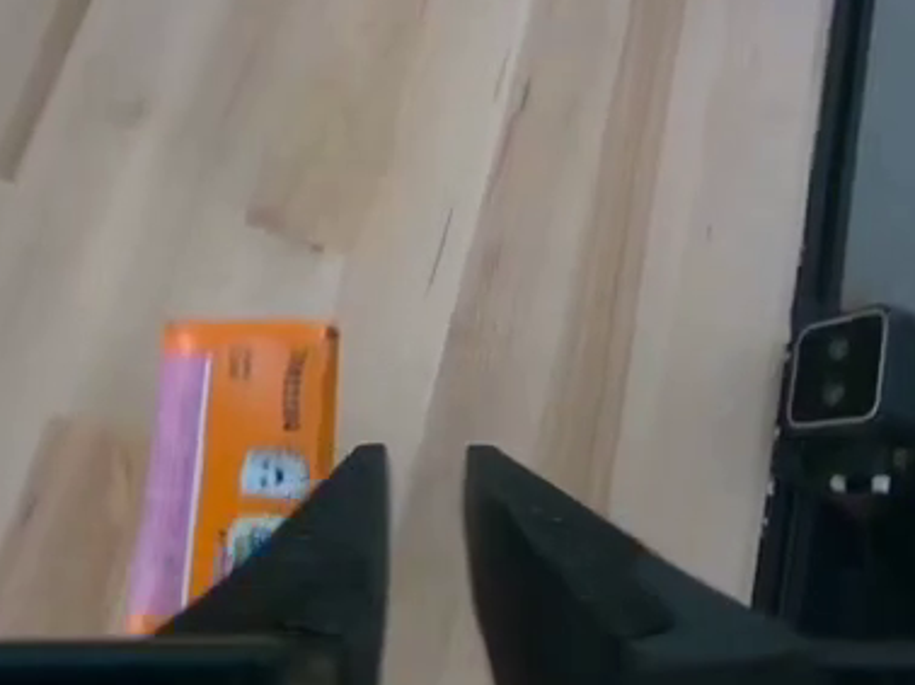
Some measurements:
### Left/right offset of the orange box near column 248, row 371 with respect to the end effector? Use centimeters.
3.3cm to the left

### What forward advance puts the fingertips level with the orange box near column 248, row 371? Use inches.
2.3in

